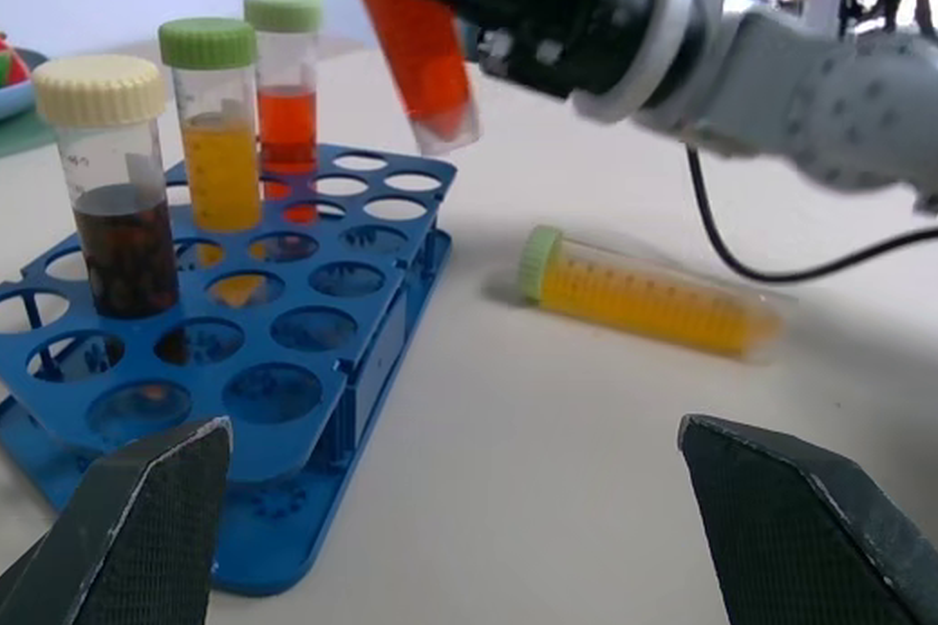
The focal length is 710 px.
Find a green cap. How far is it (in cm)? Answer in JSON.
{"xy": [194, 44], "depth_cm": 24.9}
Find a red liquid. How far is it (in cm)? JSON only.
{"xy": [286, 107], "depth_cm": 33.5}
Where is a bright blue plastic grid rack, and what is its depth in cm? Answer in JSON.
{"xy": [297, 363], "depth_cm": 21.7}
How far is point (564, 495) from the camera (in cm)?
23.4
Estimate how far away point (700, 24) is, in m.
0.269
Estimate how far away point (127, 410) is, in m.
0.210
